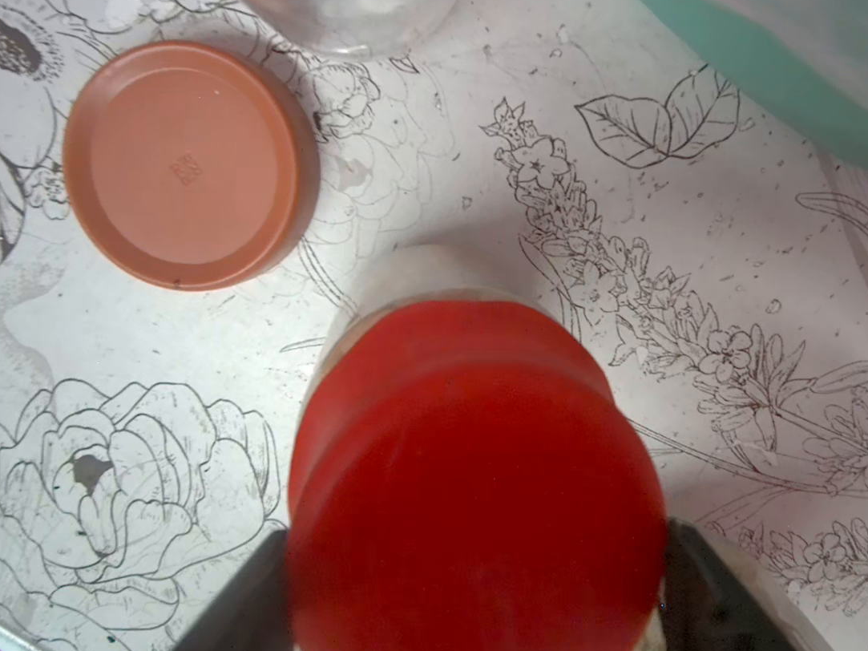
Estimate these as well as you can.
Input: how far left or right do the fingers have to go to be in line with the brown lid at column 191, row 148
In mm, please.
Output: Left by 102 mm
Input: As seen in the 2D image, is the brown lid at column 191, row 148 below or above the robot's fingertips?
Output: Above
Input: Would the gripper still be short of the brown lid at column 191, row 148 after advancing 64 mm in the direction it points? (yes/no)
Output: Yes
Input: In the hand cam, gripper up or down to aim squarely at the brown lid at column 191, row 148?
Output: Up
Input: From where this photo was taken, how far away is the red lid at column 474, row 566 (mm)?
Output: 85 mm
